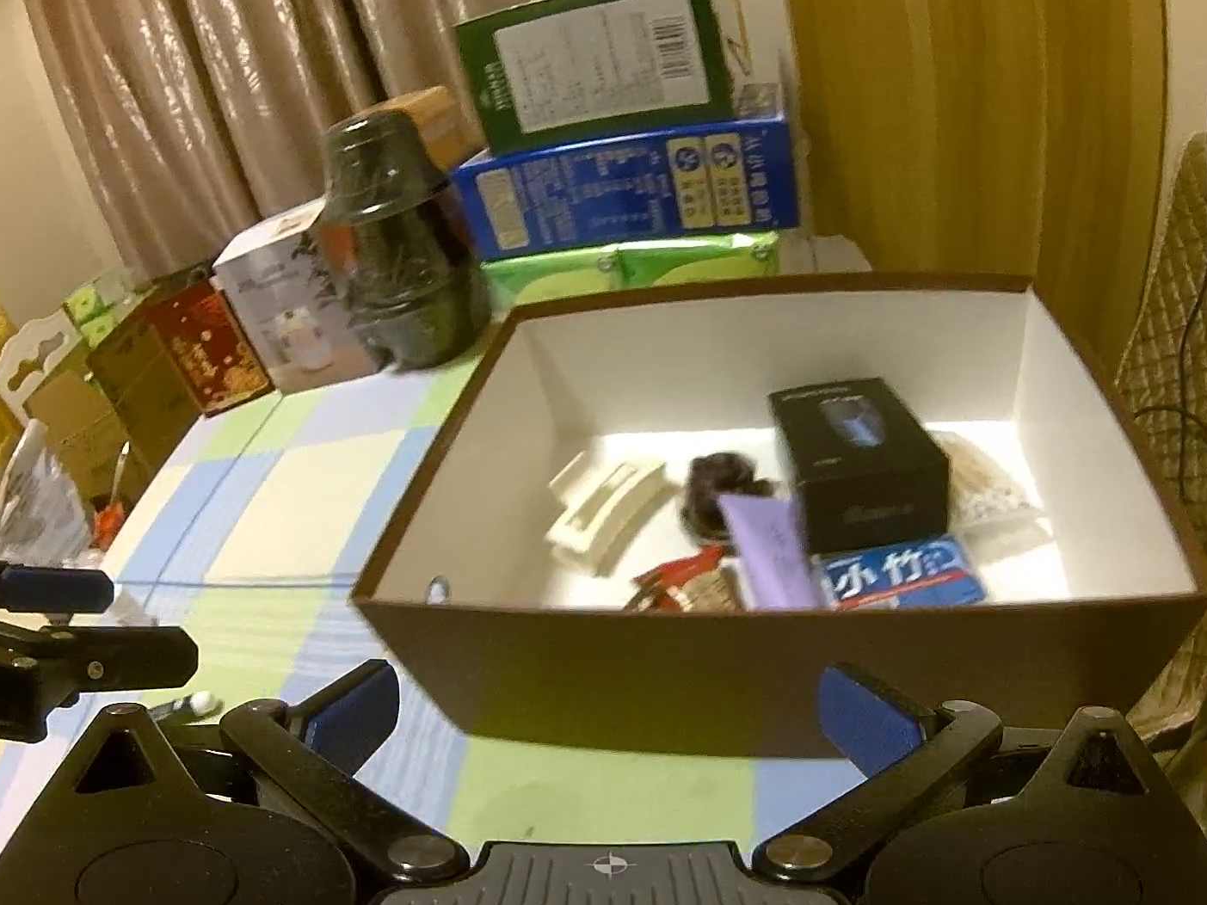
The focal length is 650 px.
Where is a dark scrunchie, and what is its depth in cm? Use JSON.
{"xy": [723, 473], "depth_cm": 37.1}
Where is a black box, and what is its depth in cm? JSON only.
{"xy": [871, 477], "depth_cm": 29.0}
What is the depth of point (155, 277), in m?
1.576
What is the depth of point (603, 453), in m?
0.458
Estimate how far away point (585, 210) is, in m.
0.483
